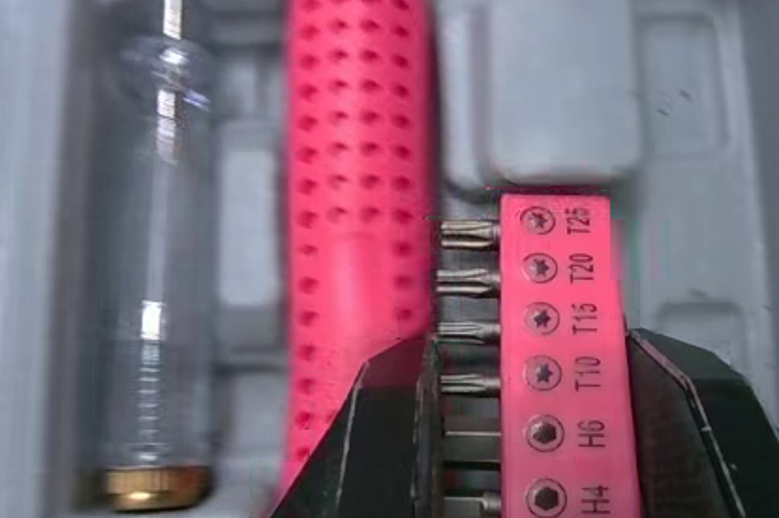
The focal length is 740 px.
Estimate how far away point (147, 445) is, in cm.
10.2
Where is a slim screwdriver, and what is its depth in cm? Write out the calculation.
Position in the image: (359, 29)
Endpoints: (287, 172), (430, 173)
Apparent span = sqrt((430 - 287)^2 + (173 - 172)^2) = 143 px
Actual span: about 1.9 cm
Depth = focal length * actual span / apparent span = 740 * 1.9 / 143 = 9.8 cm
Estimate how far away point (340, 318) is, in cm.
9.4
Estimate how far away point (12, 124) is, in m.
0.101
